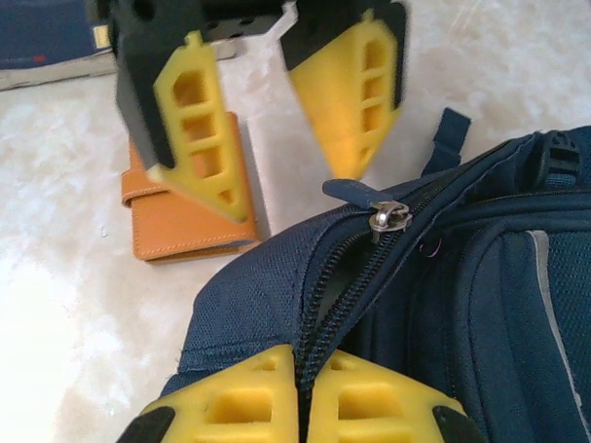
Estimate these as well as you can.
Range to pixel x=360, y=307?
around 86mm
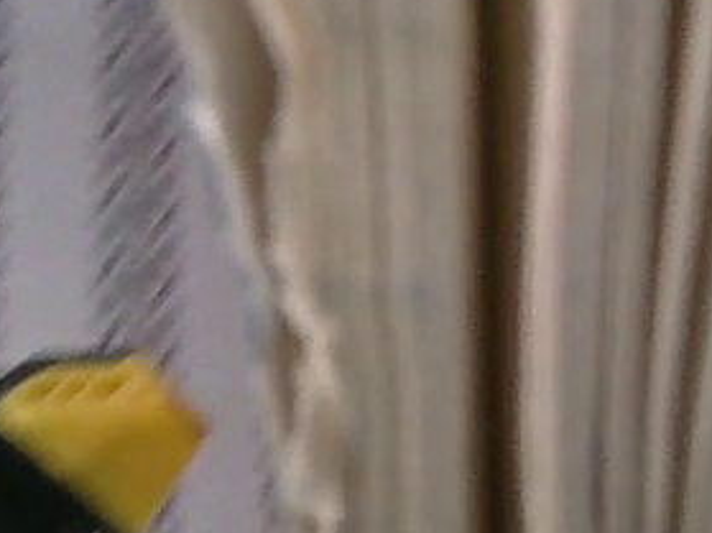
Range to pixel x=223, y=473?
around 850mm
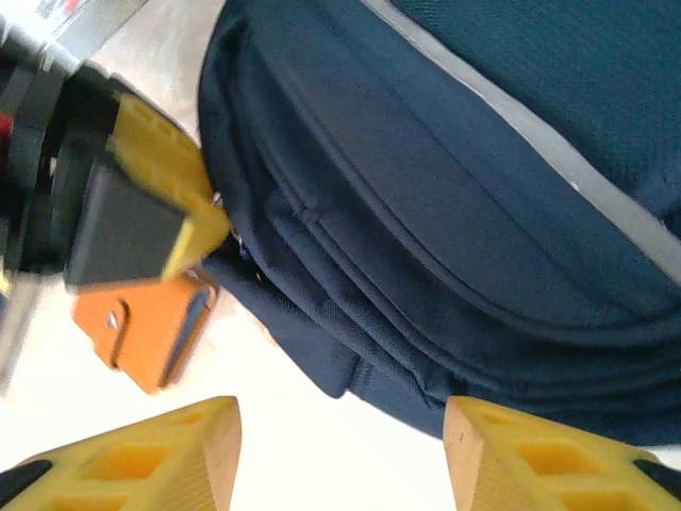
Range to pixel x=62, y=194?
around 143mm
